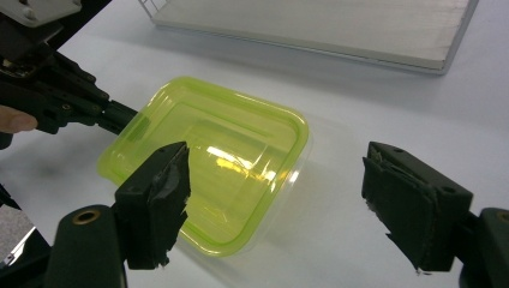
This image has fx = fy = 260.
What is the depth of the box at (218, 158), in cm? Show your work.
Real size ≈ 15.2 cm
Edge pixels: (146, 103), (280, 205)
Apparent size = √((280 - 146)² + (205 - 103)²) = 168 px
Distance from the camera = focal length × real size / apparent size = 260 × 15.2 / 168 = 23.5 cm
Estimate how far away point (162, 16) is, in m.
0.396
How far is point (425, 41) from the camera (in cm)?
22.6
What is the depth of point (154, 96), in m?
0.244
